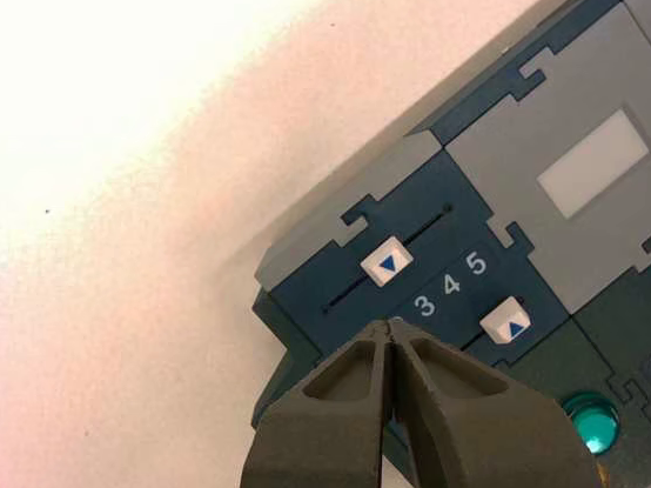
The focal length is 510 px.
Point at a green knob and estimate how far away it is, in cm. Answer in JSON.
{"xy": [589, 409], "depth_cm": 23.8}
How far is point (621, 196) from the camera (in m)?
0.23
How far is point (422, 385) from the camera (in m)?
0.10
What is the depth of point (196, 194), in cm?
29.8
